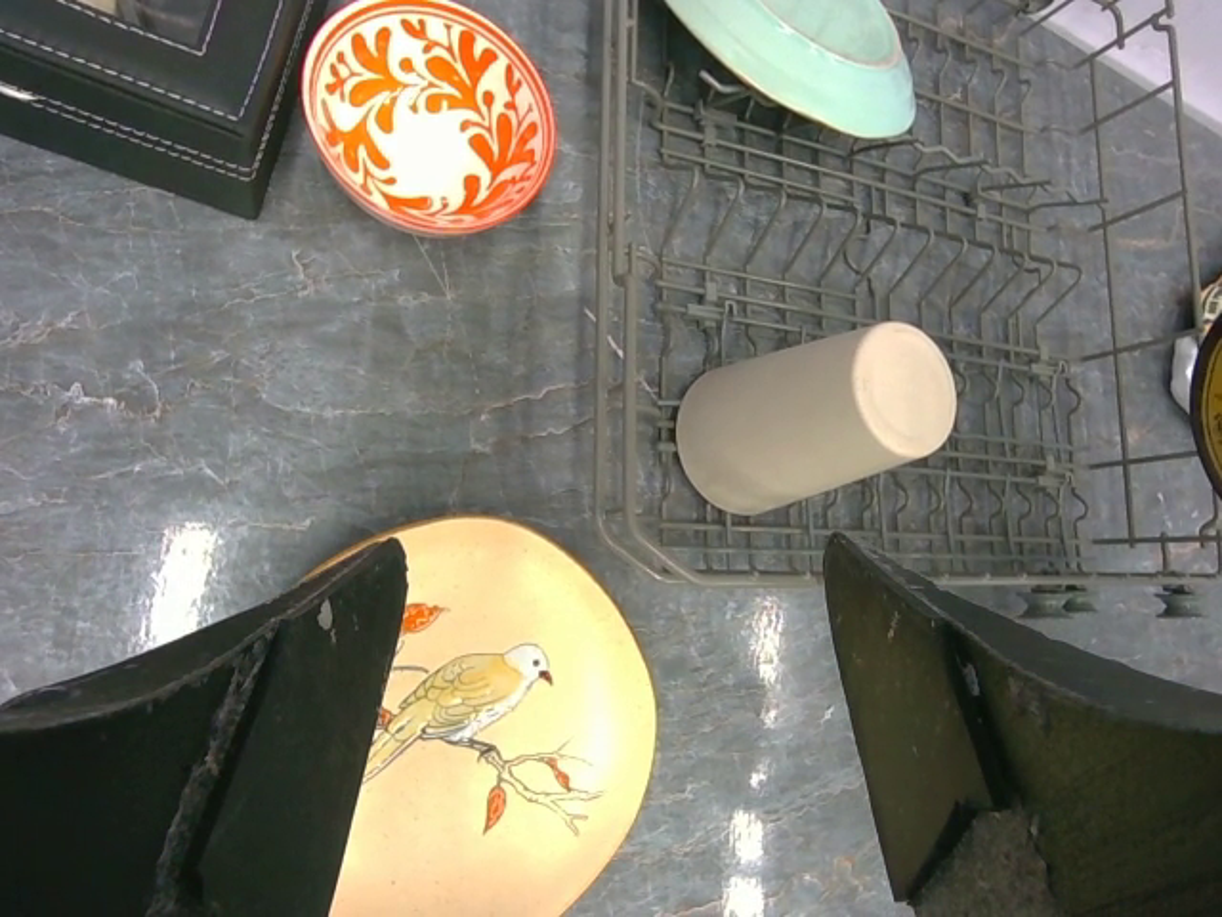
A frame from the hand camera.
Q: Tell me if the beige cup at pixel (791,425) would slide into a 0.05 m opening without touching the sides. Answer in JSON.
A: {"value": false}
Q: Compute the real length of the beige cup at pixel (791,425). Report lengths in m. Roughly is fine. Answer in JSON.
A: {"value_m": 0.15}
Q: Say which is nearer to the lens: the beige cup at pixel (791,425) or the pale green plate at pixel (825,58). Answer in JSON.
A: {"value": "beige cup"}
